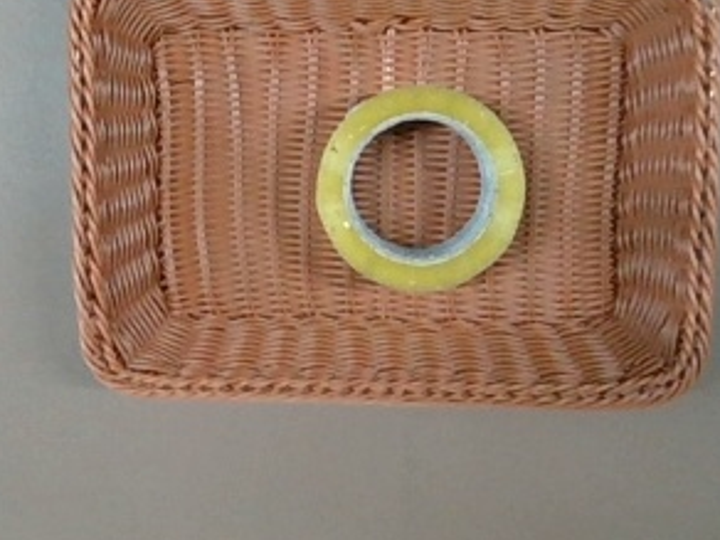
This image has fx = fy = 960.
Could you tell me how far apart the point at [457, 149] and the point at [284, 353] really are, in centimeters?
Just about 15.8 centimeters.

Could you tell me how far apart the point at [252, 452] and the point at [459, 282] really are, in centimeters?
Just about 17.3 centimeters.

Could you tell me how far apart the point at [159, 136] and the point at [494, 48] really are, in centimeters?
Just about 20.4 centimeters.

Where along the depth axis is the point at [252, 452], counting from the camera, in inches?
Roughly 23.5 inches from the viewpoint.

